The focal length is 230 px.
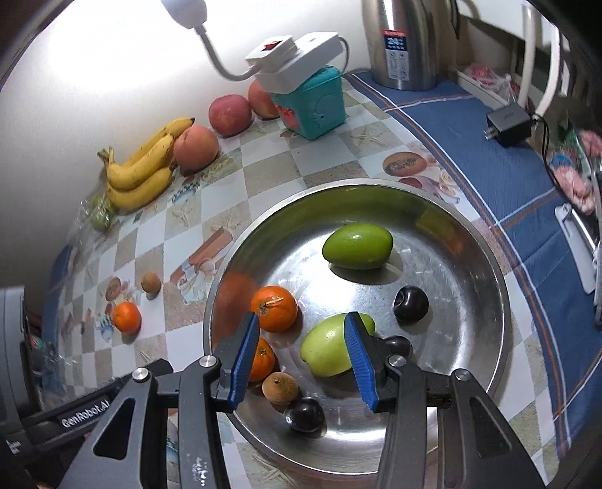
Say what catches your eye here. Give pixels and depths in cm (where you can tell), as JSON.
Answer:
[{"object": "steel flask", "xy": [398, 41]}, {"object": "darker green fruit", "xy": [358, 246], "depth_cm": 16.4}, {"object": "pale green fruit", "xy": [327, 350], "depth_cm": 13.6}, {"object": "steel bowl", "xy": [489, 285], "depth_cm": 12.7}, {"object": "small brown fruit", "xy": [280, 387], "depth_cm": 14.6}]

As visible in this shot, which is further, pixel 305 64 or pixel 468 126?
pixel 468 126

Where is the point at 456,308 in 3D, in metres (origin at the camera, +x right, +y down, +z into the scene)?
(0.124, 0.039, 0.149)

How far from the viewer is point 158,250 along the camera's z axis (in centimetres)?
27.0

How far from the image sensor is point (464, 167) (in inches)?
7.83

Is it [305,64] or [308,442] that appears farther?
[305,64]

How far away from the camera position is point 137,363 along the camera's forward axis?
0.691 feet

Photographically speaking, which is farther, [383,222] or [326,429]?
[383,222]

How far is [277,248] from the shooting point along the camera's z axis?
207 mm

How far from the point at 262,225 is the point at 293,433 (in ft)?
0.568

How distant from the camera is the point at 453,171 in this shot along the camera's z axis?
7.89 inches

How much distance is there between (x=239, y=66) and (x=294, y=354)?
1.442 ft

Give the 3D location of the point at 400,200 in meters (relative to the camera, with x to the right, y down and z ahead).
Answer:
(0.084, -0.049, 0.176)

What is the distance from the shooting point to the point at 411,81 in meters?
0.269

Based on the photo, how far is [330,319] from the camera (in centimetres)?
15.0

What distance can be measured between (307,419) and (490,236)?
221 millimetres

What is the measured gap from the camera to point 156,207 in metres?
0.311

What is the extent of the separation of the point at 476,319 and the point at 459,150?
0.667 ft
